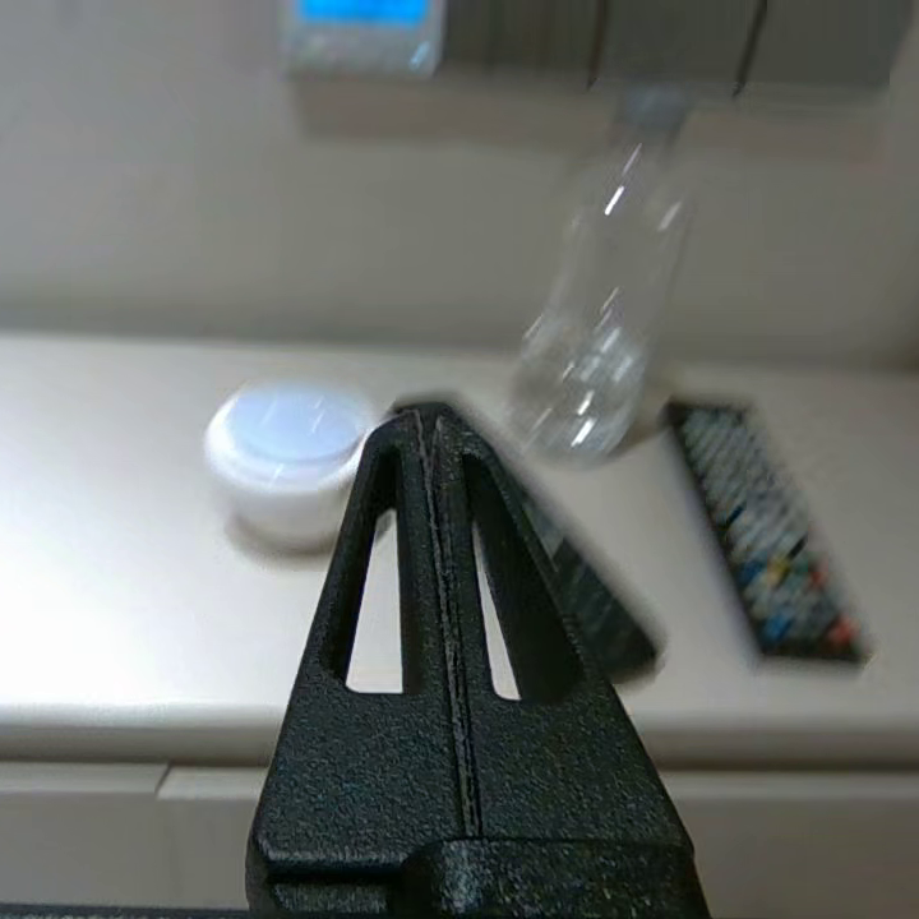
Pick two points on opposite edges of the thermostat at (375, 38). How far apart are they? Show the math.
True span ≈ 8.5 cm
Edge pixels: (281, 38), (442, 38)
Span in the image = 442 − 281 = 161 px
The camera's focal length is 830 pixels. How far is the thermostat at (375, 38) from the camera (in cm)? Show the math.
Depth = focal length × true span ÷ span in the image = 830 × 8.5 ÷ 161 = 43.8 cm
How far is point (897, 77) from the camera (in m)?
0.464
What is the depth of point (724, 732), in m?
0.355
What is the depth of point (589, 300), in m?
0.435
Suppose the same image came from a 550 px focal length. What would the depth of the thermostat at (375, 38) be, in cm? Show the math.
Depth = focal length × true span ÷ span in the image = 550 × 8.5 ÷ 161 = 29.0 cm
